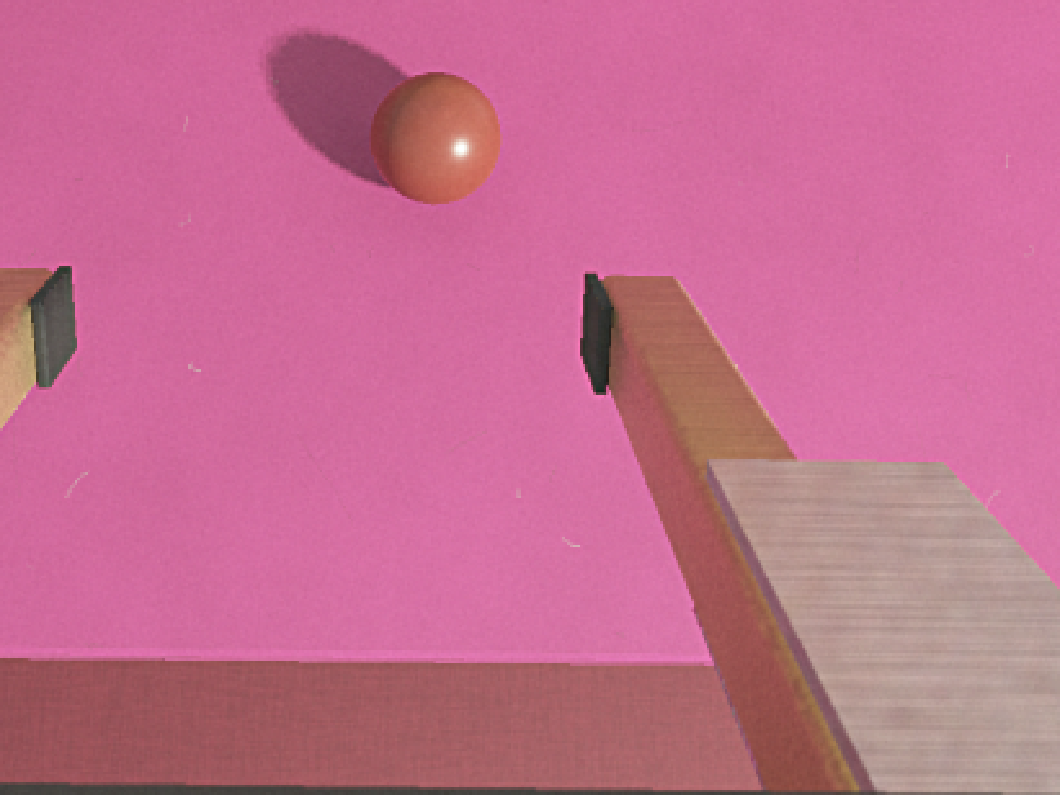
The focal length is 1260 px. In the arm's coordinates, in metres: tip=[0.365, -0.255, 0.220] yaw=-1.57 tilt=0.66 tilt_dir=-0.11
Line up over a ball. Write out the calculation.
Ball: pixel (434, 138)
Spot straight below the gripper: (305, 539)
Offset right in the picture: about 0.035 m
Offset up in the picture: about 0.118 m
Picture right, in the arm's axes = (cos(yaw), sin(yaw)) = (cos(-1.57), sin(-1.57)) = (0.001, -1.000)
Picture up, in the arm's axes = (-sin(yaw), cos(yaw)) = (1.000, 0.001)
Move = offset right * picture right + offset up * picture up = 0.035 * (0.001, -1.000) + 0.118 * (1.000, 0.001) = (0.118, -0.035) m
Goal = tip + move = (0.365, -0.255) + (0.118, -0.035) = (0.483, -0.290) m
Length of the move = sqrt(0.118^2 + (-0.035)^2) = 0.123 m
Already lined up (within 0.02 m)? 0.123 >= 0.02, so no
